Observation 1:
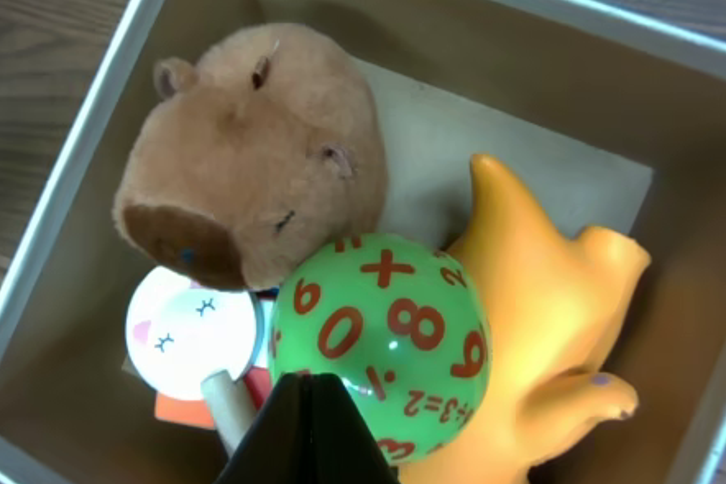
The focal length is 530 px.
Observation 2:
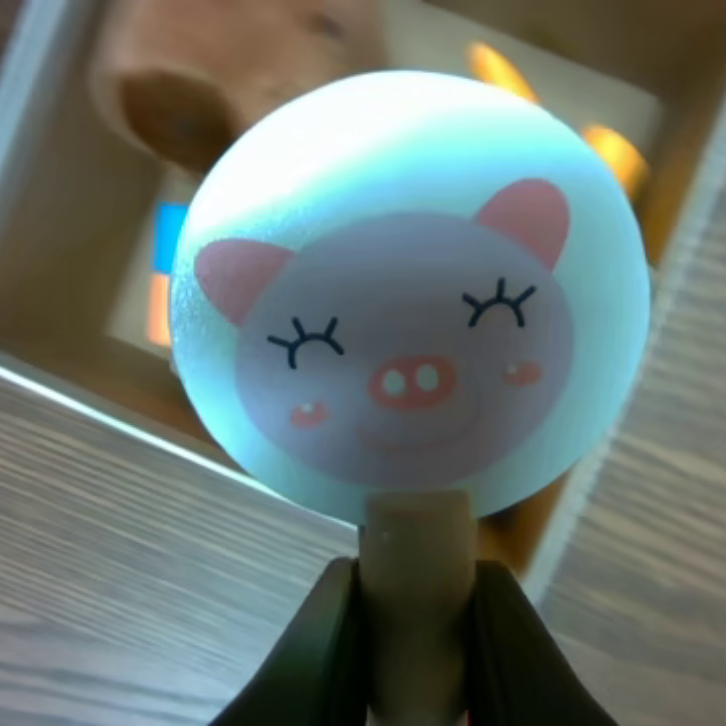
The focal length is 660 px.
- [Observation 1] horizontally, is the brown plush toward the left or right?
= left
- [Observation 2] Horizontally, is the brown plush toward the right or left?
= left
